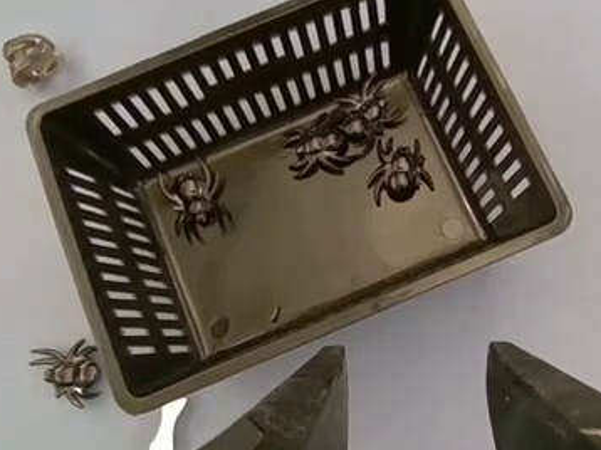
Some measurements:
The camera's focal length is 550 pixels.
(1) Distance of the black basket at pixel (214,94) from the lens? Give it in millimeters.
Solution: approximately 209 mm
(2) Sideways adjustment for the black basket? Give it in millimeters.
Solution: left by 67 mm
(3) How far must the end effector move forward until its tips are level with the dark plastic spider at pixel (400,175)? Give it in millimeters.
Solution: approximately 134 mm
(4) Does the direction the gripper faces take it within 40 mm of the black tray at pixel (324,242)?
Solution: yes
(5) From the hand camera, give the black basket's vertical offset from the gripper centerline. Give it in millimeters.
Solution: up by 50 mm
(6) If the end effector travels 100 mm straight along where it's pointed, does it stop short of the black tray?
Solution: yes
